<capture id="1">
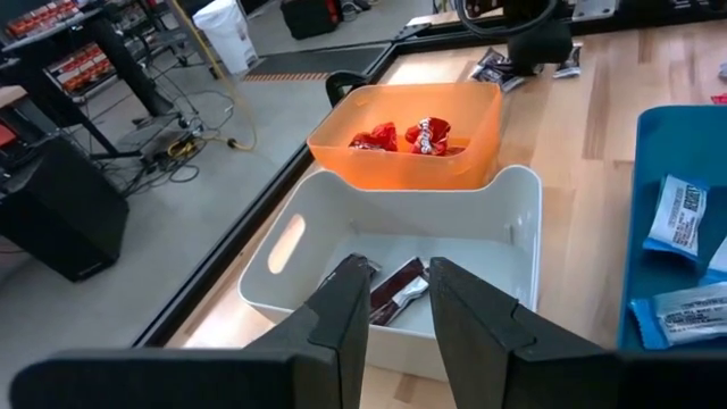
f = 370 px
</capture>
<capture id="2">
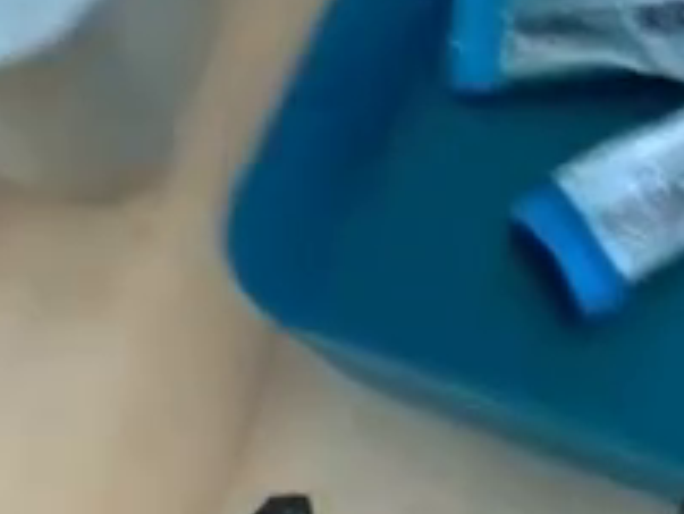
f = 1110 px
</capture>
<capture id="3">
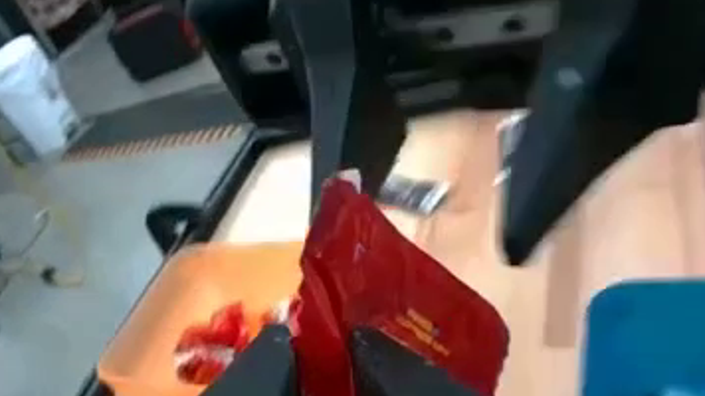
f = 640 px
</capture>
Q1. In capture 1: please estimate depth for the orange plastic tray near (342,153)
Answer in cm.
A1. Its depth is about 37.4cm.

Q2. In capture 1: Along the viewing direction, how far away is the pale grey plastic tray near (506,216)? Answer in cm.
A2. Somewhere near 28.5cm.

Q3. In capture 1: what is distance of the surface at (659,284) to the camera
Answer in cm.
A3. It's 24.5cm away.

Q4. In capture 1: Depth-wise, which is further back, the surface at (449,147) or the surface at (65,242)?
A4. The surface at (65,242), I'd say.

